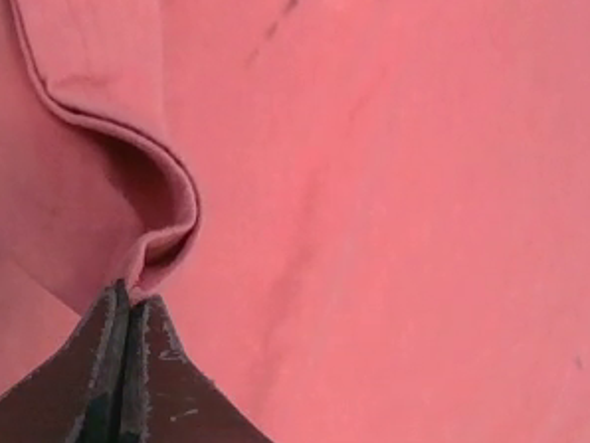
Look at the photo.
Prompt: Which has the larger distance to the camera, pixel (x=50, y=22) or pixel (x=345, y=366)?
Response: pixel (x=345, y=366)

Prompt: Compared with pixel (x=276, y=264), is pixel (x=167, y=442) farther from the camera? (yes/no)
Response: no

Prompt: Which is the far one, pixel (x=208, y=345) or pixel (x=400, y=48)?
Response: pixel (x=400, y=48)

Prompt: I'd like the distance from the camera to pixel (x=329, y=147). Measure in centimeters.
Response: 34 cm

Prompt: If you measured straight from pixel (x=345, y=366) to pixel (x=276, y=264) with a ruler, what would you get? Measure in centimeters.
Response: 7 cm

